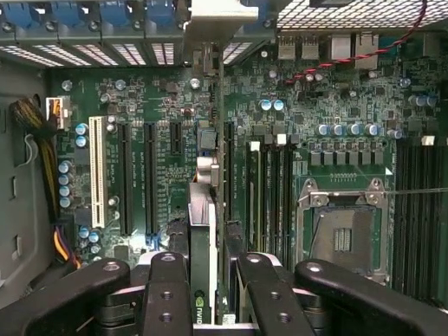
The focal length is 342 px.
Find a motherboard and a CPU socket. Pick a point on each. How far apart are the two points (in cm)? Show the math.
Motherboard: at (169, 107), depth ≈ 27.1 cm
CPU socket: at (342, 236), depth ≈ 28.0 cm
Offset in the image plane ≈ 17.8 cm
Depth offset = 28.0 − 27.1 = 0.9 cm
Total distance = √(offset in the image plane² + depth offset²) = √(17.8² + 0.9²) = 17.8 cm
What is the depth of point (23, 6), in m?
0.14
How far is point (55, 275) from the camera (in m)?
0.22
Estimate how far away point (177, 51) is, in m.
0.20
